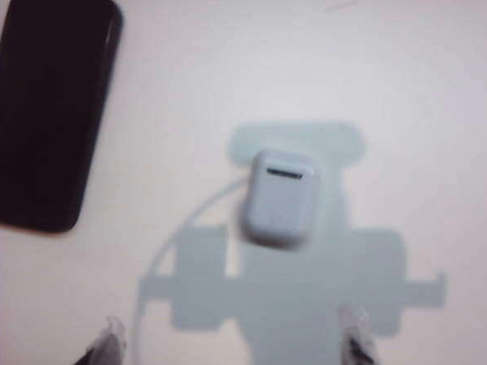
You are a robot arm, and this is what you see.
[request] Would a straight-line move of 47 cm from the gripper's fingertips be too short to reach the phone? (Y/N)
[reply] N.
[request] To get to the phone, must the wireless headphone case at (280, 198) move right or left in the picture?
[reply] Left.
